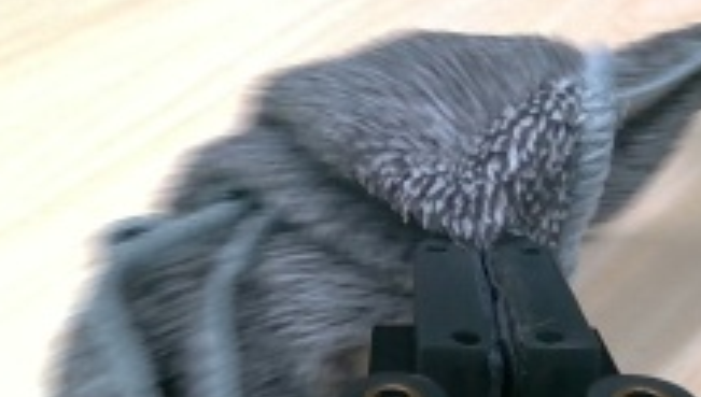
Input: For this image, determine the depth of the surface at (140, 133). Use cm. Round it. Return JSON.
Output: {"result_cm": 26}
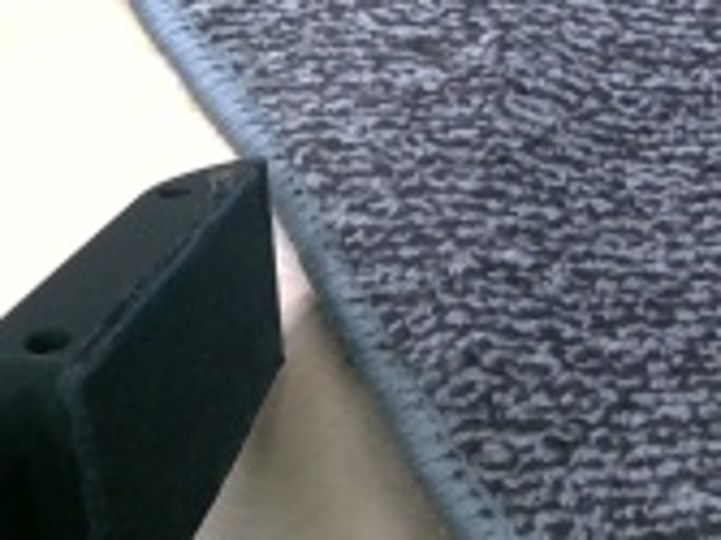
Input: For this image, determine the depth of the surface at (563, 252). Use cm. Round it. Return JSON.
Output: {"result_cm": 9}
